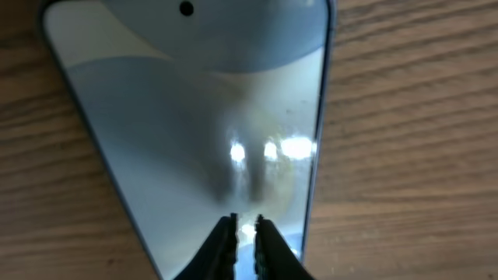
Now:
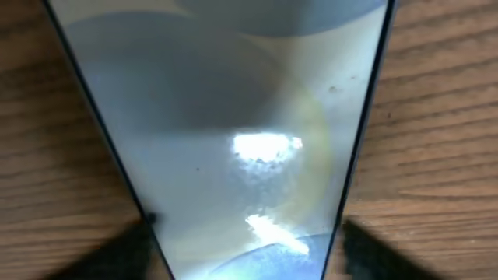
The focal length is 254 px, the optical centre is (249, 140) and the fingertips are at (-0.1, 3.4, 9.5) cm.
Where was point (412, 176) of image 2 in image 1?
[369, 181]
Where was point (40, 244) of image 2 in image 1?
[38, 253]
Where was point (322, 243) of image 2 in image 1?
[296, 244]
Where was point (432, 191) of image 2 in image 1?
[388, 194]
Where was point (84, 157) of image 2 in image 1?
[78, 171]
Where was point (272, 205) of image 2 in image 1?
[247, 210]
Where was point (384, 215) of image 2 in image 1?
[350, 216]
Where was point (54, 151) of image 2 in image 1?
[54, 168]
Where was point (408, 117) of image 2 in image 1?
[359, 131]
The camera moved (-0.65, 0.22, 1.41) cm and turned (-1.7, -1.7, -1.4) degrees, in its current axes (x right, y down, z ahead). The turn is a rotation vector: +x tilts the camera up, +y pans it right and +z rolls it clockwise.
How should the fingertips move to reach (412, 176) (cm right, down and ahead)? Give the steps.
In image 1: (369, 181)
Lens distortion: small
Without the rotation = (369, 181) rotated by (1.7, 1.7, 1.4) degrees = (377, 177)
Disparity in x = 377 − 412 = -35 px
Pixels from centre = 377 − 249 = 128 px
Depth = (focal length × move right − pixels from centre × move ahead) ÷ disparity = (254 × (-0.65) − 128 × 1.41) ÷ (-35) = (-165.1 − 180.48) ÷ (-35) = -345.58 ÷ (-35) = 9.9 cm
Right of the camera = (x − centre x) × depth ÷ focal length = (412 − 249) × 9.9 ÷ 254 = 6.4 cm
Down from the camera = (y − centre y) × depth ÷ focal length = (176 − 140) × 9.9 ÷ 254 = 1.4 cm
From the fingertips = (right, down, depth) − fingertips = (6.4, 1.4, 9.9) − (-0.1, 3.4, 9.5) = (6.5, -2.0, 0.4) cm
Would closing now pinch that exact spot? no
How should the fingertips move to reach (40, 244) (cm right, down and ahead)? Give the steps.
In image 1: (38, 253)
Lens distortion: small
Without the rotation = (38, 253) rotated by (1.7, 1.7, 1.4) degrees = (50, 237)
Disparity in x = 50 − 40 = 10 px
Pixels from centre = 50 − 249 = -199 px
Depth = (focal length × move right − pixels from centre × move ahead) ÷ disparity = (254 × (-0.65) − (-199) × 1.41) ÷ 10 = (-165.1 − (-280.59)) ÷ 10 = 115.49 ÷ 10 = 11.5 cm
Right of the camera ≈ -9.6 cm
Down from the camera ≈ 4.8 cm
From the fingertips = (right, down, depth) − fingertips = (-9.6, 4.8, 11.5) − (-0.1, 3.4, 9.5) = (-9.5, 1.4, 2.0) cm
Would closing now pinch that exact spot? no
